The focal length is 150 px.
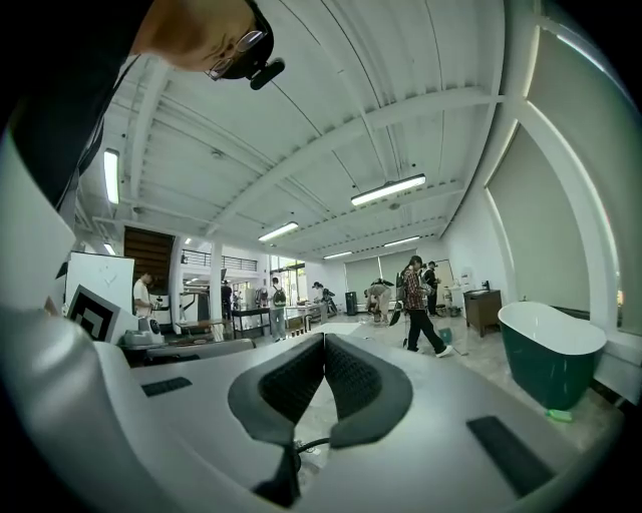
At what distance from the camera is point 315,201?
286.7 centimetres

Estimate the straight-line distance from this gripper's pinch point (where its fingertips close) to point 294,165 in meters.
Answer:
2.05

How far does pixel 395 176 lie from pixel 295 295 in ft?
14.44

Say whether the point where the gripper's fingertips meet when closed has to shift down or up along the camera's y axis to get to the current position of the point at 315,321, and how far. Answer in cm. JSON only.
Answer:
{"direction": "down", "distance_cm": 211.2}

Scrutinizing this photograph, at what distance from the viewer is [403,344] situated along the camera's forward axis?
2470 millimetres

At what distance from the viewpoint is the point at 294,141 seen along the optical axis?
5.092ft

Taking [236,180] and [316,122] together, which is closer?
[316,122]

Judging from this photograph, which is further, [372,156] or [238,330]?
[238,330]

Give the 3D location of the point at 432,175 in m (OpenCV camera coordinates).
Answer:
(1.939, -1.487, 2.174)

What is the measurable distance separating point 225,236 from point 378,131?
13.310ft

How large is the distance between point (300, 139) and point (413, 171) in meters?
1.87

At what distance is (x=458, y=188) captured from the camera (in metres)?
2.21

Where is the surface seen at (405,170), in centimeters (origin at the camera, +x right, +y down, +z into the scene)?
(133.1, -144.2, 210.6)

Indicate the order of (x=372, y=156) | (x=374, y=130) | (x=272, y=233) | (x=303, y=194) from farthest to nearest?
(x=272, y=233)
(x=303, y=194)
(x=372, y=156)
(x=374, y=130)

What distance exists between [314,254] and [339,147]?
3915mm

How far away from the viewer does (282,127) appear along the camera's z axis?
134.4cm

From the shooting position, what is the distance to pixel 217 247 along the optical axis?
3.42 metres

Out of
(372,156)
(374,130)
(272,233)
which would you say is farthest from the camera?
(272,233)

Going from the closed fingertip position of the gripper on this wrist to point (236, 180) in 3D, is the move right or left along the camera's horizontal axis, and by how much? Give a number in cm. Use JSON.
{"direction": "left", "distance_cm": 135.5}

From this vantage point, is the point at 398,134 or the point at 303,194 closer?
the point at 398,134

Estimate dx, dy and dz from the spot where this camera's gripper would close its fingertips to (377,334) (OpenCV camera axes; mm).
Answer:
(1325, 1814, 3311)

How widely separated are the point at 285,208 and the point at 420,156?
8.551 ft

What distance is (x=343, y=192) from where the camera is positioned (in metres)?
2.65

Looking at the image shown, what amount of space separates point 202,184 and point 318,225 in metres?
2.63

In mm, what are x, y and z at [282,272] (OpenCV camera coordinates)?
(-1464, 466, 5181)

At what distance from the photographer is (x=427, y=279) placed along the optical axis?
392.8 centimetres

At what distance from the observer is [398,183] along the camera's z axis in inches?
77.32
